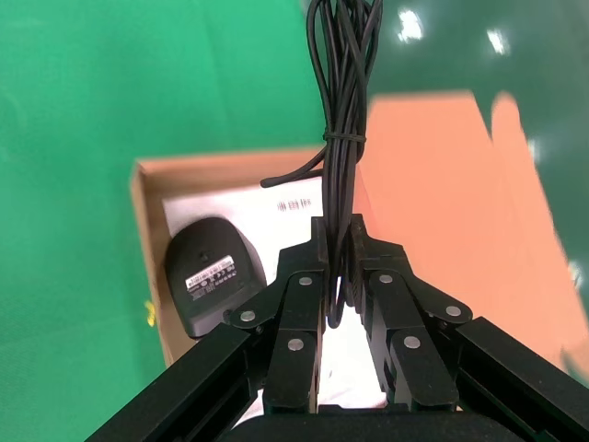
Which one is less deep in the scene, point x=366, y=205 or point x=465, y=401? point x=465, y=401
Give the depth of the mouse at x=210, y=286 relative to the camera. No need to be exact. 28 cm
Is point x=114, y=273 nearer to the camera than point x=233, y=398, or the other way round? point x=233, y=398
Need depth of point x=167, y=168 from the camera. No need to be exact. 29 cm
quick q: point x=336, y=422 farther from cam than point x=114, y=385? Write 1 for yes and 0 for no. 0
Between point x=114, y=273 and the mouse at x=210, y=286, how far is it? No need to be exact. 7 cm
